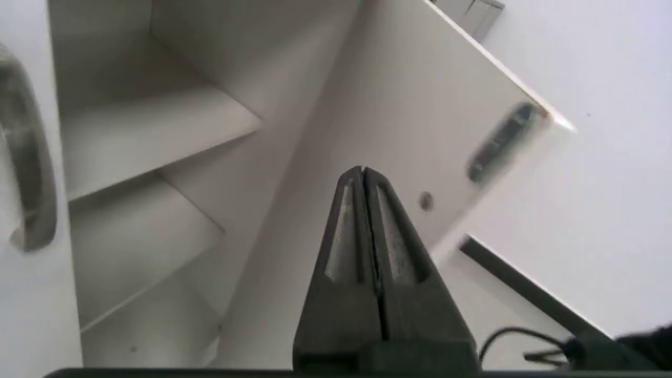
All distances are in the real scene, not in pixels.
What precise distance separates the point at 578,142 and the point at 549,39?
0.304 metres

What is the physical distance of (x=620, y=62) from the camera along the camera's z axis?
875 mm

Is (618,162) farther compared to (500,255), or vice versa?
(500,255)

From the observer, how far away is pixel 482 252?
125.4 cm

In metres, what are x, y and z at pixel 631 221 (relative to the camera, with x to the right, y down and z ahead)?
(0.885, 0.077, 0.992)

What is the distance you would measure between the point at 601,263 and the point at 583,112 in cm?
48.7

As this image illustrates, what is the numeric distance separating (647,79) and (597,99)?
10.5cm

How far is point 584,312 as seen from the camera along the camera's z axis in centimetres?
115.2

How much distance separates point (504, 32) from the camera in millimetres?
969

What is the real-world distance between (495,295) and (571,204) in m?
0.422

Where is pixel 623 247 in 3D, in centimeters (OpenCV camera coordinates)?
(89.0, 16.0, 102.7)

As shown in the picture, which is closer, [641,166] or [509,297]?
[641,166]

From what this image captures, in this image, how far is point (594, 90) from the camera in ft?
3.020

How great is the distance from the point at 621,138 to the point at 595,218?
25.4 centimetres

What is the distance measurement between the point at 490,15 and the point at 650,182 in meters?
0.643

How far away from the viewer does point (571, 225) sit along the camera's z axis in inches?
42.21

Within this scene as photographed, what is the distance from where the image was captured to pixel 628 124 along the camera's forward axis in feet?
2.992

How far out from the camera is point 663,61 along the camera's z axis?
0.835 metres

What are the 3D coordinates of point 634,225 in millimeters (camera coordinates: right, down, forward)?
(893, 90, 991)

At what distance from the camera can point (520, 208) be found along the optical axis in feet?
3.704
